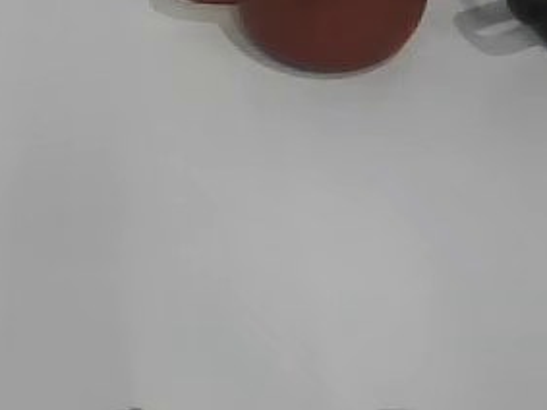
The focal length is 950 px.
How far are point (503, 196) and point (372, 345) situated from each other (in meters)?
0.094

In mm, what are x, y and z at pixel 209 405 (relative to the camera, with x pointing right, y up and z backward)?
(-22, -68, -318)

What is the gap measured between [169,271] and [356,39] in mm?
139

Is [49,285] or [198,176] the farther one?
[198,176]

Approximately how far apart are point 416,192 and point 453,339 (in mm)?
72

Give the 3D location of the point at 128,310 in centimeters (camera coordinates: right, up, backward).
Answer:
(-5.3, -3.9, -34.5)

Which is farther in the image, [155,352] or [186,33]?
[186,33]

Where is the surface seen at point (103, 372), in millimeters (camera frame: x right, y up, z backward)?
(-59, -58, -326)

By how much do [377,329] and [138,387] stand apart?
8.8 cm

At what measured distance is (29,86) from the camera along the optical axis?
43.0 centimetres

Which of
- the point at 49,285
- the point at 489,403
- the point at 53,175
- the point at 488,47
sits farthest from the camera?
the point at 488,47

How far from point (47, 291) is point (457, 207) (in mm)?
163

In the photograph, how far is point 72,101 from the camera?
42.3 centimetres

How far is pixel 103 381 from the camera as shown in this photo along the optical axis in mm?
324

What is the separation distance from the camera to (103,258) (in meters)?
0.361

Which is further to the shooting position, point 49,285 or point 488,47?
point 488,47

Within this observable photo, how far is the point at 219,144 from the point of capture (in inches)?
15.99

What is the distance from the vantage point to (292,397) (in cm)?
32.1

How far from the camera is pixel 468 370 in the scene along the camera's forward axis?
330mm

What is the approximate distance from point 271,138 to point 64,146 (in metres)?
0.089

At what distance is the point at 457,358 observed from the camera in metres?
0.333

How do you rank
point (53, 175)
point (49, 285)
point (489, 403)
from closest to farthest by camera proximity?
1. point (489, 403)
2. point (49, 285)
3. point (53, 175)

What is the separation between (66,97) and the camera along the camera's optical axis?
1.395 ft
